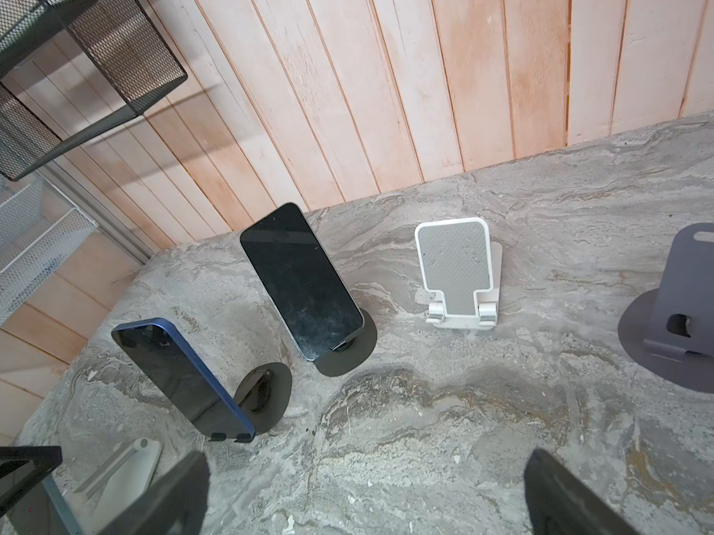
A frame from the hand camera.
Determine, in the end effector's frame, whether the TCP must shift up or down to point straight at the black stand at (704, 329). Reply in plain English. In gripper coordinates, pointing straight at the black stand at (704, 329) requires the gripper to move down.
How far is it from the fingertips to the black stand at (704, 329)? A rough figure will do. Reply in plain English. Distance from the fingertips to the black stand at (704, 329): 246 mm.
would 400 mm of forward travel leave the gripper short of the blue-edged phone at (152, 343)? No.
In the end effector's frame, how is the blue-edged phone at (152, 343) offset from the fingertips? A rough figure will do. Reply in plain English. Using the gripper's own axes, the move from the fingertips to the blue-edged phone at (152, 343) is 172 mm left, 76 mm down and 160 mm forward.
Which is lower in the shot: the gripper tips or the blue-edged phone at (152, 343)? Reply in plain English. In the shot, the gripper tips appear lower than the blue-edged phone at (152, 343).
